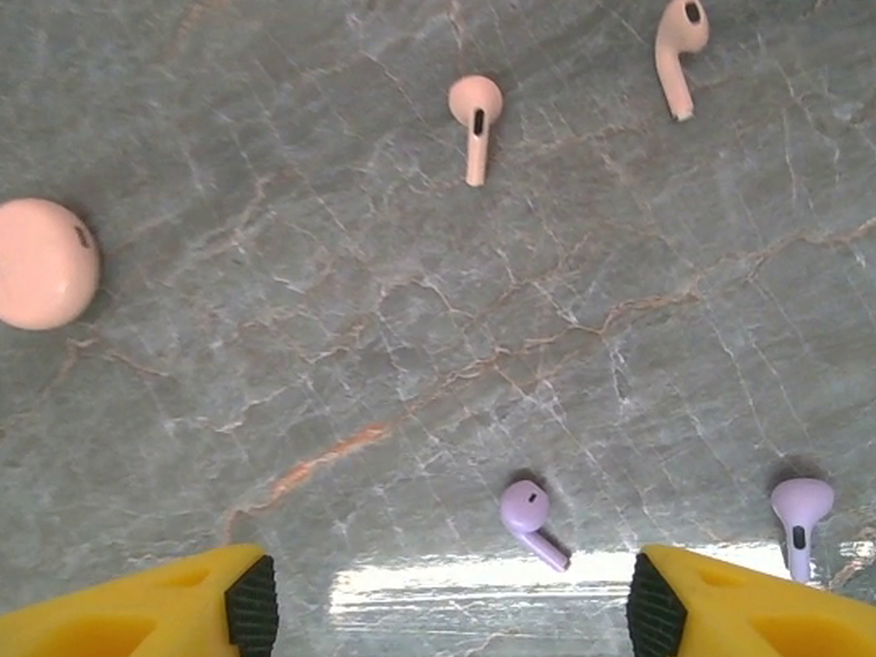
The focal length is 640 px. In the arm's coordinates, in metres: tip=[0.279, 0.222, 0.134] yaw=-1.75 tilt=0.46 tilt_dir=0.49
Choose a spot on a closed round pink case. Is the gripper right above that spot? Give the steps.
Closed round pink case: pixel (31, 265)
Going straight down, the gripper lands at: (556, 409)
Error right in the image ~ -0.188 m
Error up in the image ~ 0.047 m
Image right, in the arm's axes = (cos(yaw), sin(yaw)) = (cos(-1.75), sin(-1.75)) = (-0.178, -0.984)
Image up, in the arm's axes = (-sin(yaw), cos(yaw)) = (0.984, -0.178)
Move = error right * image right + error up * image up = -0.188 * (-0.178, -0.984) + 0.047 * (0.984, -0.178) = (0.080, 0.177) m
Goal = tip + move = (0.279, 0.222) + (0.080, 0.177) = (0.359, 0.399) m
Length of the move = sqrt(0.080**2 + 0.177**2) = 0.194 m
Lined up (within 0.02 m)? 0.194 >= 0.02, so no
